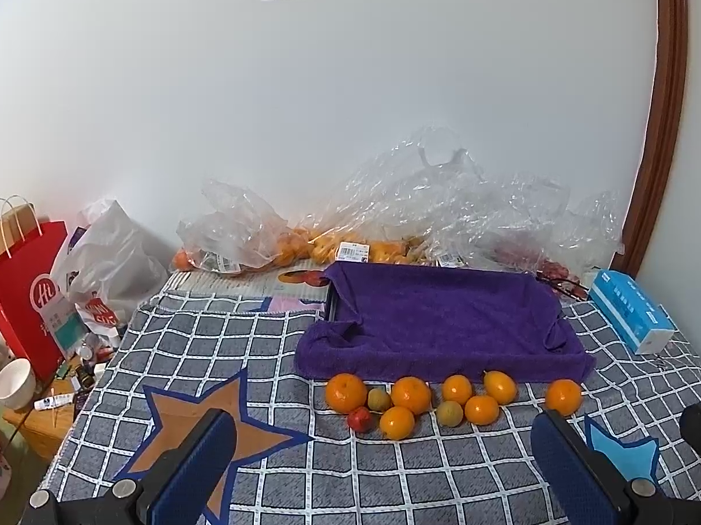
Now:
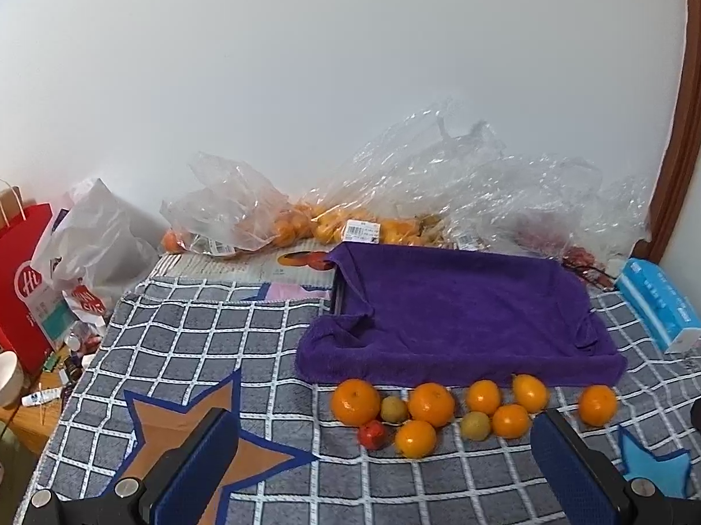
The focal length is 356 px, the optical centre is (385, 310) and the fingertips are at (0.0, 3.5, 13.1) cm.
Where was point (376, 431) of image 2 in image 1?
[363, 415]
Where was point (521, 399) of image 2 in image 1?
[492, 391]
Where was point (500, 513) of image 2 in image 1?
[472, 486]
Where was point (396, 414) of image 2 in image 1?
[380, 403]
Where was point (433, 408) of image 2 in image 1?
[411, 397]
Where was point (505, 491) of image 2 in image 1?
[476, 468]
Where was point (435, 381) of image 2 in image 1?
[415, 375]
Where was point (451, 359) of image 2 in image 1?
[429, 356]
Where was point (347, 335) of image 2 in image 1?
[339, 338]
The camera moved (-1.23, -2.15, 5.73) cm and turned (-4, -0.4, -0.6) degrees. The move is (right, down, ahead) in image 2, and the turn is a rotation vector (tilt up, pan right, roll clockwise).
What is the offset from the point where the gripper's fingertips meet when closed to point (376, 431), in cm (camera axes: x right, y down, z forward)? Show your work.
Same point in image 1: (363, 415)
Lens distortion: small
Corrected for the turn = (363, 415) rotated by (4, 0.4, 0.6) degrees = (365, 388)
Disparity in y = 388 - 431 = -43 px
Pixels from centre = 388 - 310 = 78 px
Depth = (focal length * move down - pixels from centre * move ahead) / disparity = (356 * (-2.15) - 78 * 5.73) / (-43) = (-765.4 - 446.94) / (-43) = -1212.34 / (-43) = 28.2 cm
Right of the camera: about -0.7 cm
Down from the camera: about 10.0 cm
From the fingertips = (right, down, depth) - fingertips = (-0.7, 10.0, 28.2) - (0.0, 3.5, 13.1) = (-0.7, 6.5, 15.1) cm
Between the fingers? no
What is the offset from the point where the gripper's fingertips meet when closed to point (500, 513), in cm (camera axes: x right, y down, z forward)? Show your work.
Same point in image 1: (472, 486)
Lens distortion: too large to triangulate
Depth: about 23.3 cm
Right of the camera: about 8.9 cm
Down from the camera: about 15.7 cm
From the fingertips = (right, down, depth) - fingertips = (8.9, 15.7, 23.3) - (0.0, 3.5, 13.1) = (8.9, 12.2, 10.2) cm
Between the fingers? no
